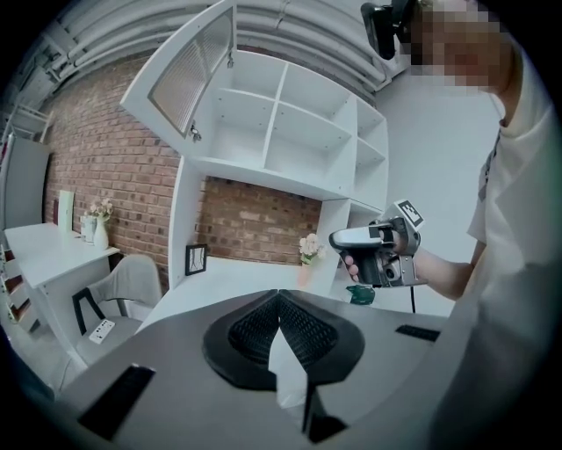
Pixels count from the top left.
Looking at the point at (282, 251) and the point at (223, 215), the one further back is the point at (282, 251).
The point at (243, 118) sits 54.6 cm from the camera.
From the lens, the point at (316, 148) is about 73.6 cm away.
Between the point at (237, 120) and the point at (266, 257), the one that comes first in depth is the point at (237, 120).
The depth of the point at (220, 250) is 73.8 cm.
